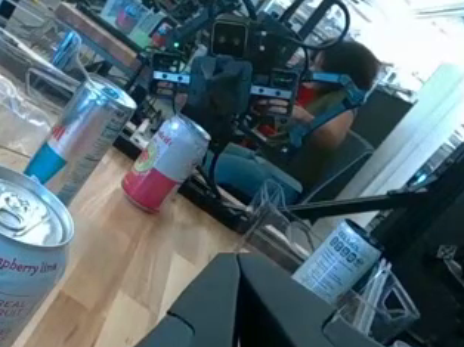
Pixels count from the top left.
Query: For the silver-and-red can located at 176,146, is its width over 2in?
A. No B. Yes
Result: B.
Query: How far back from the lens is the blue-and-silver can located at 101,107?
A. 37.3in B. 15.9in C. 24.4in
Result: B.
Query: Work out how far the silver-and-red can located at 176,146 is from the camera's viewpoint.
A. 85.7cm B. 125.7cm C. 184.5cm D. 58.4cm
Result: D.
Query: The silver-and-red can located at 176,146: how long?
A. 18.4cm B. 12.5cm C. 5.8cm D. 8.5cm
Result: B.
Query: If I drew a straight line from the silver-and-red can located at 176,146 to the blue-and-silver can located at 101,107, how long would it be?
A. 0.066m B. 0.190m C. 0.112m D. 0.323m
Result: B.
